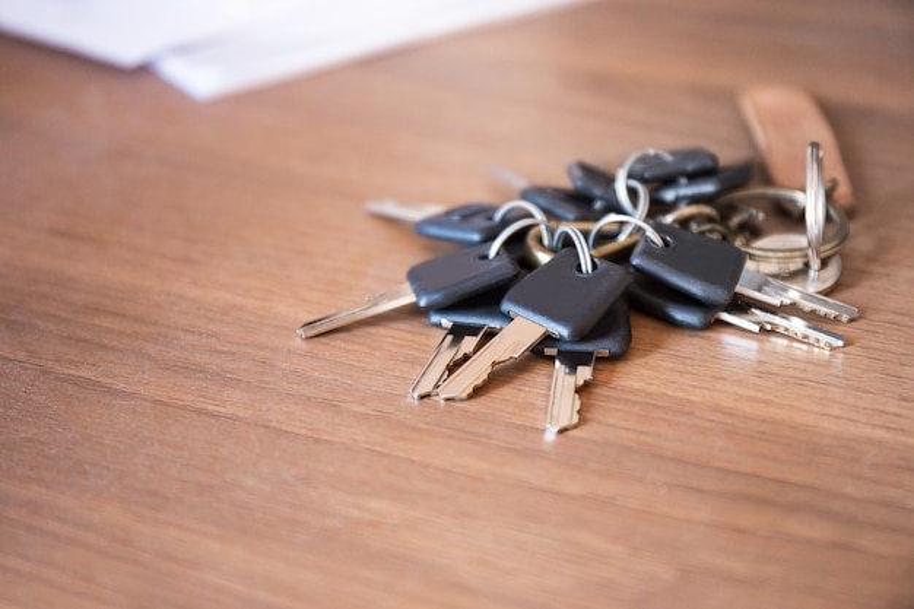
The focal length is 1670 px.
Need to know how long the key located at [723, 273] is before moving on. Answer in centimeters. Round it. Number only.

5

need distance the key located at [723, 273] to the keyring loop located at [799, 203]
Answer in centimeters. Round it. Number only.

6

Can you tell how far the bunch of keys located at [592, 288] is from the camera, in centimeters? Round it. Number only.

37

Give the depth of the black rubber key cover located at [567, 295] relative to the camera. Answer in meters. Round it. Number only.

0.37

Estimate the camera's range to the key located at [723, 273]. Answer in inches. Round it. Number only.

15

